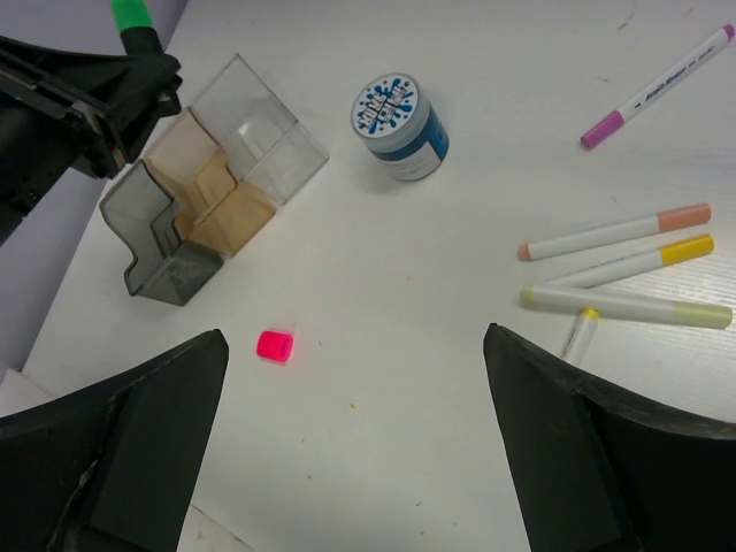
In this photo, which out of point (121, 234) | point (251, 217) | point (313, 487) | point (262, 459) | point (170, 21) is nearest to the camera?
point (313, 487)

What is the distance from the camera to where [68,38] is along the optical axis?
0.611 metres

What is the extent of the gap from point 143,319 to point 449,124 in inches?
16.00

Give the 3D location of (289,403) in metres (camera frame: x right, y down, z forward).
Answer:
(-0.072, 0.111, 0.407)

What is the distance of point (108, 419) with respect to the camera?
83mm

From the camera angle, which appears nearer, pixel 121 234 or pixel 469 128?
pixel 469 128

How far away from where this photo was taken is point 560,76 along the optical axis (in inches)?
15.04

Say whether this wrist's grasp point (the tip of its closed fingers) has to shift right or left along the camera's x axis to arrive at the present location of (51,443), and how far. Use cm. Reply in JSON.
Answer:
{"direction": "left", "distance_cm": 4.3}

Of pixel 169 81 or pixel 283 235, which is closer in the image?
pixel 169 81

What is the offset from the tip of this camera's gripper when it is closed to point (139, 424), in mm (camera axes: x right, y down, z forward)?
(-43, 11, -56)

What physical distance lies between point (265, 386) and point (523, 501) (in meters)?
0.343

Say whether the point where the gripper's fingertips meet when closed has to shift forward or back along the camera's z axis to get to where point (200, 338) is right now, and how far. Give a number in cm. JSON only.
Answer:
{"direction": "back", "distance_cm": 1.9}

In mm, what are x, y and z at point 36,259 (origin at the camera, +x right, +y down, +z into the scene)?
(-472, -29, 635)

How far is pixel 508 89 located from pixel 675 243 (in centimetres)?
19.5

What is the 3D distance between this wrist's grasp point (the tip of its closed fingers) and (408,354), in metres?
0.227

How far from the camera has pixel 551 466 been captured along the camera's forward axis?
9.4 cm

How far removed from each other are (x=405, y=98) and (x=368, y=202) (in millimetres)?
107

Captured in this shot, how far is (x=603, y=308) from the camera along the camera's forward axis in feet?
1.000

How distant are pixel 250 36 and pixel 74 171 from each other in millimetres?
321

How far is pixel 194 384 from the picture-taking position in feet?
0.400

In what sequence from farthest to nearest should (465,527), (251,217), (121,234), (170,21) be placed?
(170,21) → (121,234) → (251,217) → (465,527)

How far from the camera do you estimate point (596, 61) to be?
1.218 ft

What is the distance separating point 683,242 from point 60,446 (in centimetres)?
34.3

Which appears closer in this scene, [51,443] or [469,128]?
[51,443]

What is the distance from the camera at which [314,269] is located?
17.30 inches

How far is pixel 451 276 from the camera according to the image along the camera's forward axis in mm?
372

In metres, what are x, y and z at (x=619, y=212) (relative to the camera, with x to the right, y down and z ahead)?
(0.181, -0.049, 0.327)
